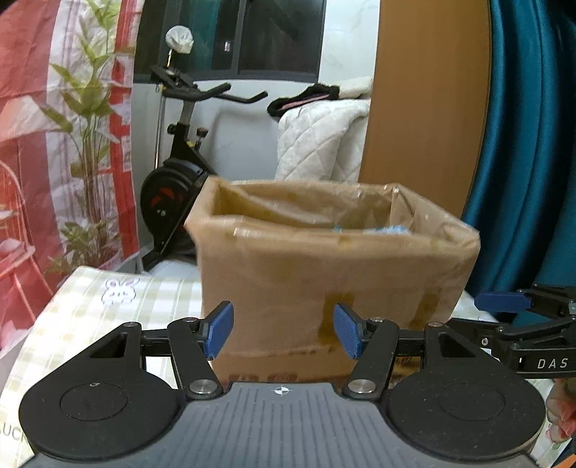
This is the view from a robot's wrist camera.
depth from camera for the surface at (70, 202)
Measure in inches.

27.6 inches

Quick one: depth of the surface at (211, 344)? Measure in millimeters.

94 millimeters

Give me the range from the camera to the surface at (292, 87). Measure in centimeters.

111.4 centimeters

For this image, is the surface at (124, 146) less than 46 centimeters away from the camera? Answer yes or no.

no

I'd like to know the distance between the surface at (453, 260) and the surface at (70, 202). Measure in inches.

40.5 inches

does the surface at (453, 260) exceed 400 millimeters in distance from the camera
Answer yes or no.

no

